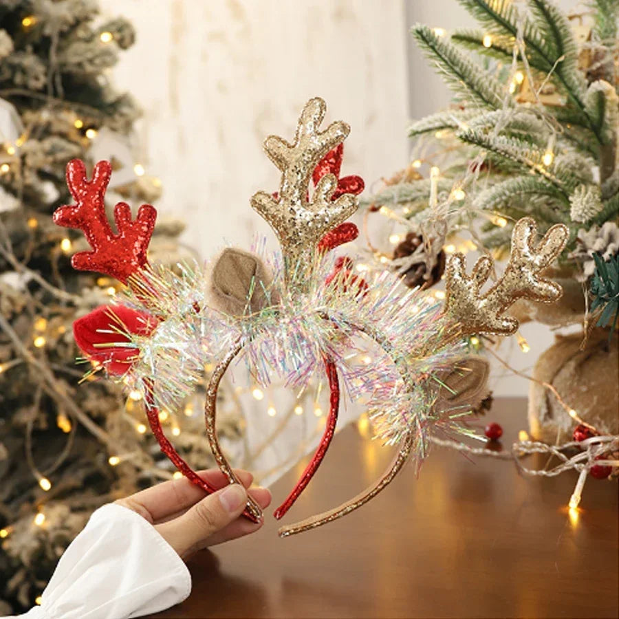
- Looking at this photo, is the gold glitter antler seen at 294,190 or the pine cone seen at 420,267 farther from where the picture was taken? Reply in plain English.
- Of the gold glitter antler seen at 294,190 and the pine cone seen at 420,267, the one farther from the camera is the pine cone.
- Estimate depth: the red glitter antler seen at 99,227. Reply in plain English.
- The red glitter antler seen at 99,227 appears at a camera distance of 78.4 cm.
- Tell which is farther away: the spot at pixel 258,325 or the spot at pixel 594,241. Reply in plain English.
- Between the spot at pixel 594,241 and the spot at pixel 258,325, the one that lies farther from the camera is the spot at pixel 594,241.
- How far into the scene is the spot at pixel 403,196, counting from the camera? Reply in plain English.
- The spot at pixel 403,196 has a depth from the camera of 102.2 cm.
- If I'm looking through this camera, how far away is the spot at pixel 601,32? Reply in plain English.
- The spot at pixel 601,32 has a depth from the camera of 101.3 cm.
